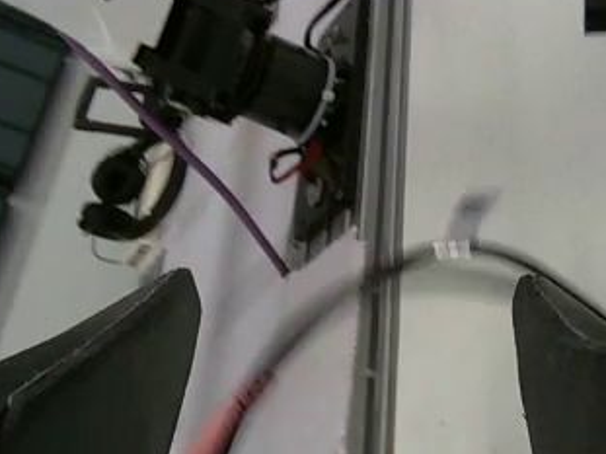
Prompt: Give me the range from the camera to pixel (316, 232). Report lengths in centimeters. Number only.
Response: 50.9

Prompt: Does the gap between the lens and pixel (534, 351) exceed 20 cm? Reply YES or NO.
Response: NO

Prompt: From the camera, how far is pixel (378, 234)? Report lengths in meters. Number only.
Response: 0.424

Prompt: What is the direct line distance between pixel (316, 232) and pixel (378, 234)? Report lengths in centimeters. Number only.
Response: 9.1

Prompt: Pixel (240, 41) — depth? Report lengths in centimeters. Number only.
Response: 48.7

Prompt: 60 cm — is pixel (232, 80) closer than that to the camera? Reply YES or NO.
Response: YES

